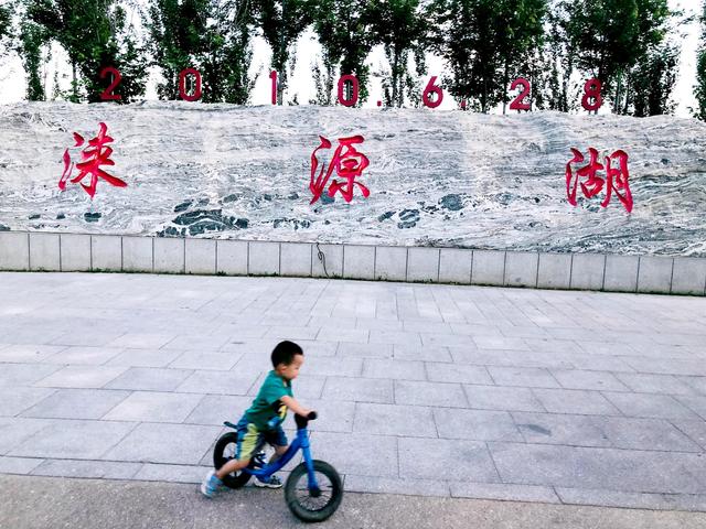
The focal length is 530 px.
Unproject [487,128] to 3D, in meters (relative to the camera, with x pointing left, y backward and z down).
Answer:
(-2.96, -11.61, -3.00)

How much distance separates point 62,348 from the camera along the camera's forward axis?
5.57 meters

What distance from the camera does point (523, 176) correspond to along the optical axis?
11.0m

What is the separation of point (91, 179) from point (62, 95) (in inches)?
468

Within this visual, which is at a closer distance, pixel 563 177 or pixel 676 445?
pixel 676 445

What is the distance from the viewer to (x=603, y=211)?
10.8 m

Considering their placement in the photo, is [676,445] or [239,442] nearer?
[239,442]

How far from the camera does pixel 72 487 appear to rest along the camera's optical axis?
2.95 meters

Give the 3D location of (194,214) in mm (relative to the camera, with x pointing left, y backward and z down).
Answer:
(3289, -10938, -1043)

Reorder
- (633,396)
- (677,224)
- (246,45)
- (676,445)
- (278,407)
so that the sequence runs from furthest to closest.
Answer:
(246,45) → (677,224) → (633,396) → (676,445) → (278,407)

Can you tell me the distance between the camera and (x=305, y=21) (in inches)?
962

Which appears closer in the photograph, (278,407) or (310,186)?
(278,407)

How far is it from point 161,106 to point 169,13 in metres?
14.5

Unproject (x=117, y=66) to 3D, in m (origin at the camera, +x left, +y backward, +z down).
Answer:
(7.61, -17.02, -6.40)

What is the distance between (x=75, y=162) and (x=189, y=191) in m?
2.61

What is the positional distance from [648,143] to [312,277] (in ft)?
24.9

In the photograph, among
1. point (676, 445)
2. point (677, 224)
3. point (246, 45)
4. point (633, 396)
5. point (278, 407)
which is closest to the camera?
point (278, 407)

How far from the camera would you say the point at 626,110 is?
2822 cm

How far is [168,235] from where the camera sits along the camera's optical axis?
429 inches

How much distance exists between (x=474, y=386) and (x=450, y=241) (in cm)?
621

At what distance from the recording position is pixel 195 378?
476 cm

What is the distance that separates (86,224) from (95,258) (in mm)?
750

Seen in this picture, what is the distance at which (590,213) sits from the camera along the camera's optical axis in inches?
423
